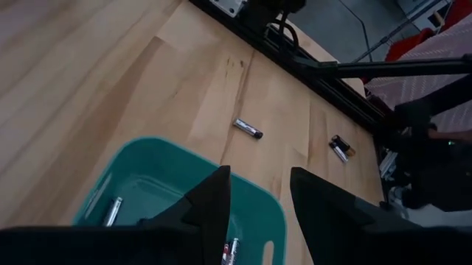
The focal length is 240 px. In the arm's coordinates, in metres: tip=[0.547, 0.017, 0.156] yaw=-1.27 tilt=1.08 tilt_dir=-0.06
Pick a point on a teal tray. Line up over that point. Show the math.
Teal tray: pixel (155, 170)
Where the gripper would land: (160, 237)
Error right in the picture ≈ -0.020 m
Error up in the picture ≈ 0.053 m
Picture right, in the arm's axes = (cos(yaw), sin(yaw)) = (cos(-1.27), sin(-1.27)) = (0.296, -0.955)
Picture up, in the arm's axes = (-sin(yaw), cos(yaw)) = (0.955, 0.296)
Move = error right × picture right + error up × picture up = -0.020 × (0.296, -0.955) + 0.053 × (0.955, 0.296) = (0.045, 0.035) m
Target = tip + move = (0.547, 0.017) + (0.045, 0.035) = (0.592, 0.052) m
Distance to move = √(0.045² + 0.035²) = 0.057 m
Lined up to begin with (within 0.02 m)? 0.057 ≥ 0.02, so no
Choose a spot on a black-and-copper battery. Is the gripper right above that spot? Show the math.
Black-and-copper battery: pixel (343, 146)
Where the gripper would land: (160, 237)
Error right in the picture ≈ 0.286 m
Error up in the picture ≈ 0.182 m
Picture right, in the arm's axes = (cos(yaw), sin(yaw)) = (cos(-1.27), sin(-1.27)) = (0.296, -0.955)
Picture up, in the arm's axes = (-sin(yaw), cos(yaw)) = (0.955, 0.296)
Move = error right × picture right + error up × picture up = 0.286 × (0.296, -0.955) + 0.182 × (0.955, 0.296) = (0.258, -0.219) m
Target = tip + move = (0.547, 0.017) + (0.258, -0.219) = (0.805, -0.202) m
Distance to move = √(0.258² + (-0.219)²) = 0.338 m
Lined up (within 0.02 m)? 0.338 ≥ 0.02, so no
